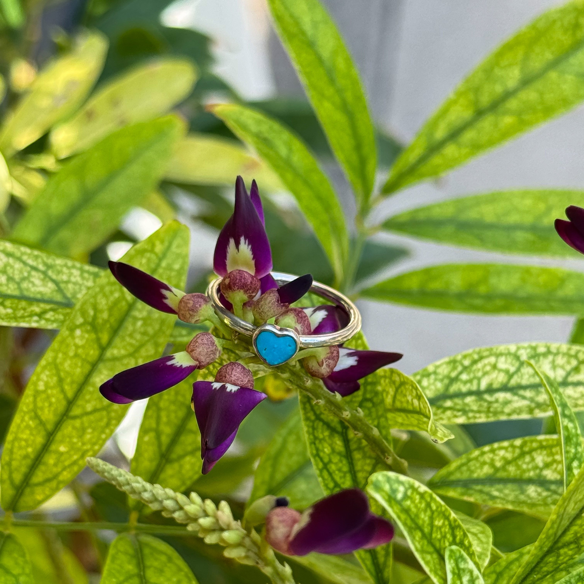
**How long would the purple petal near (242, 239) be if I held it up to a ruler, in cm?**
1.3 cm

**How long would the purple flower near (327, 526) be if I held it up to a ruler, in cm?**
1.5 cm

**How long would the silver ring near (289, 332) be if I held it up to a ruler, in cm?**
1.9 cm

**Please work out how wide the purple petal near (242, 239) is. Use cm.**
0.7 cm

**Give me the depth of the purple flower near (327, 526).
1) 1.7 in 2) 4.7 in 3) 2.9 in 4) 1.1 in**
2)

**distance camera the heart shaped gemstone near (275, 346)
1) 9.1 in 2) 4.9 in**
2)

